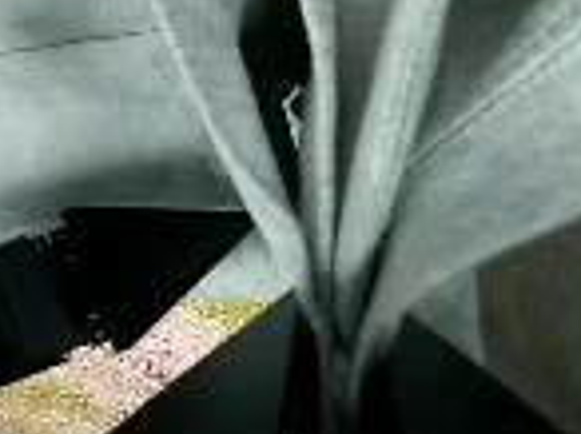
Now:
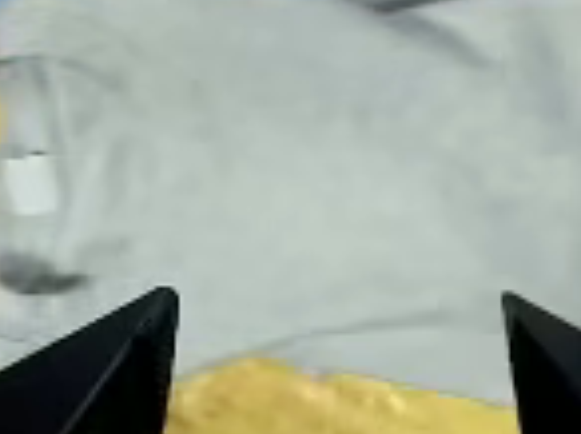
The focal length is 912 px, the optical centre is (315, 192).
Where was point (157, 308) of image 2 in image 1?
on the gripper
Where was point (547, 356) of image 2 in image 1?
on the gripper
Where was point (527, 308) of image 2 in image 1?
on the gripper
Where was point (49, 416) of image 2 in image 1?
on the gripper
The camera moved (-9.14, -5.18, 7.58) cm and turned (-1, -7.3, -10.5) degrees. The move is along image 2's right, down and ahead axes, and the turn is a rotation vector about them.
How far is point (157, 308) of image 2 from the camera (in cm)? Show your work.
Same point in image 1: it moves with the camera, so can't triangulate
Depth ≈ 15.3 cm
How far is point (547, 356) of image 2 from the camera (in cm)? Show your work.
Same point in image 1: it moves with the camera, so can't triangulate
Depth ≈ 13.8 cm
